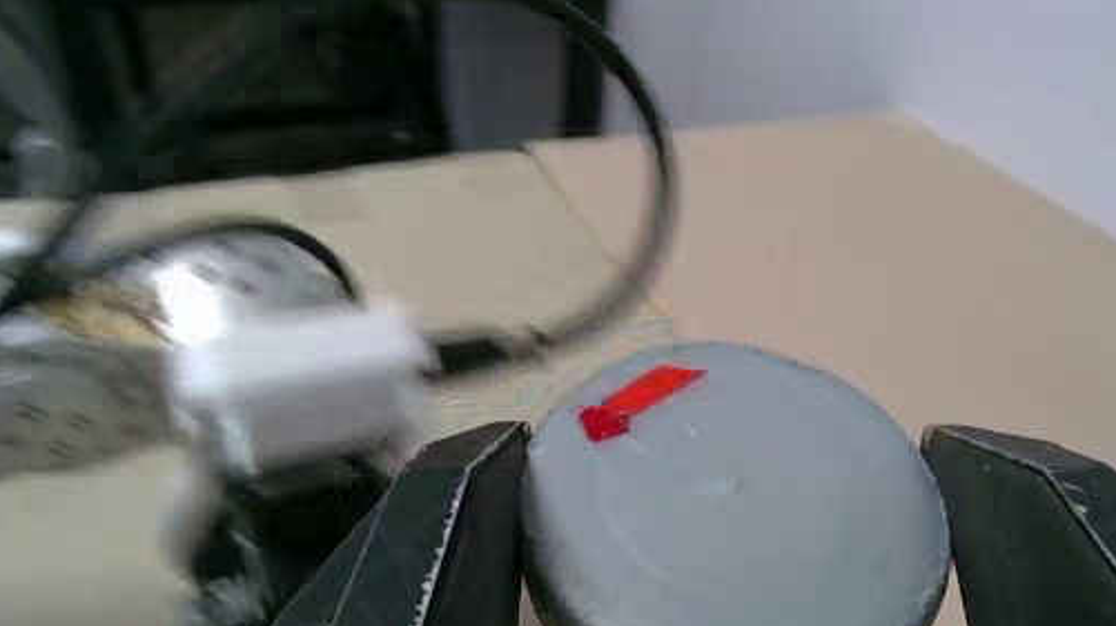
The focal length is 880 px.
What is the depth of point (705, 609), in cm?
8.1
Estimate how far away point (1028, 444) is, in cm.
8.9
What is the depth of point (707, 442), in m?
0.098
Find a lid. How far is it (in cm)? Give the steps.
Location: (733, 533)
Endpoints: (526, 540), (947, 540)
Apparent size = 947 - 526 = 421 px
True size ≈ 4.3 cm
Depth = focal length × true size / apparent size = 880 × 4.3 / 421 = 9.0 cm
